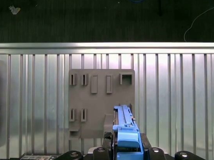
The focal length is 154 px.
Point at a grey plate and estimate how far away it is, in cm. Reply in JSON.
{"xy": [100, 100], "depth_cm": 47.9}
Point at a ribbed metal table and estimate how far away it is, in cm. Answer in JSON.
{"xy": [186, 96], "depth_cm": 49.5}
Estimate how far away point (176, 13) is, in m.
1.33
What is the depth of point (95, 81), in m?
0.47
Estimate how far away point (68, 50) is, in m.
0.49
